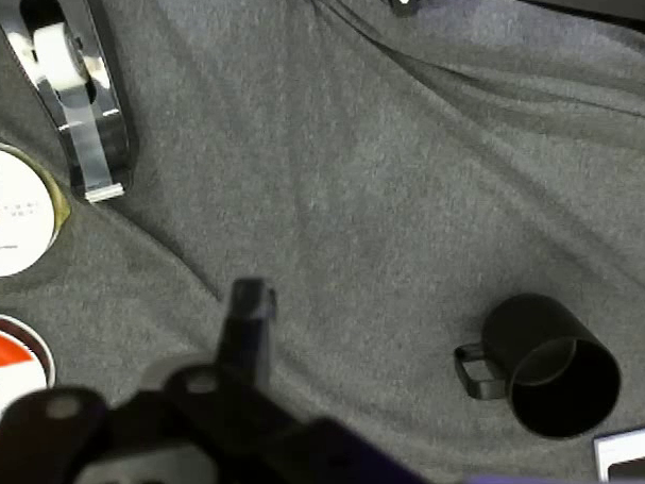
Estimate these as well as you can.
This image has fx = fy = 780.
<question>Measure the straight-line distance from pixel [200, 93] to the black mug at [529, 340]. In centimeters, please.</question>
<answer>30.9</answer>
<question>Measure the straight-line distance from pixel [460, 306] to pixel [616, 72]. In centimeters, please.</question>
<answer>22.2</answer>
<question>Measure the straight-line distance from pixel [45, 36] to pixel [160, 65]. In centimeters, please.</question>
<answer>9.0</answer>
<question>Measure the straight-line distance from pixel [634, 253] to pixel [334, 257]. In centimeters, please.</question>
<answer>24.8</answer>
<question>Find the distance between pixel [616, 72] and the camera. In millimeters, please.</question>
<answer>565</answer>
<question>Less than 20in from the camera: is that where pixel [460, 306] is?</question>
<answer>No</answer>
